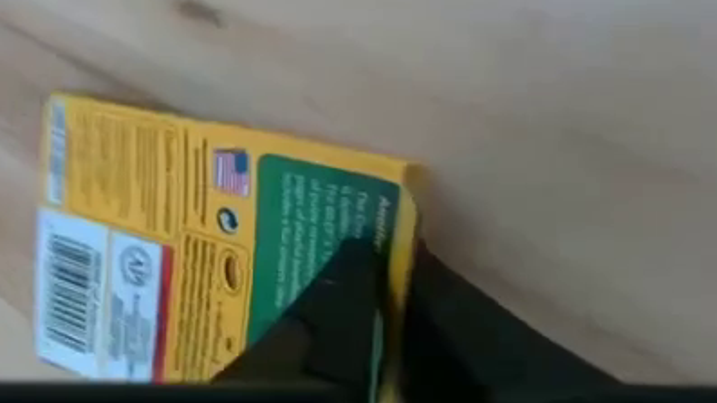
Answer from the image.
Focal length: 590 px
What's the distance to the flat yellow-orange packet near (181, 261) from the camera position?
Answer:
about 13.1 centimeters
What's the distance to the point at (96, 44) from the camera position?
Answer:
about 14.2 centimeters
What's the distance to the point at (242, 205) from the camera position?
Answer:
about 12.3 centimeters
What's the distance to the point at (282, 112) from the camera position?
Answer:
about 12.6 centimeters
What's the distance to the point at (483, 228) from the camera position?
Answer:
about 11.4 centimeters
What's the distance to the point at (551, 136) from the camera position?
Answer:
about 10.6 centimeters
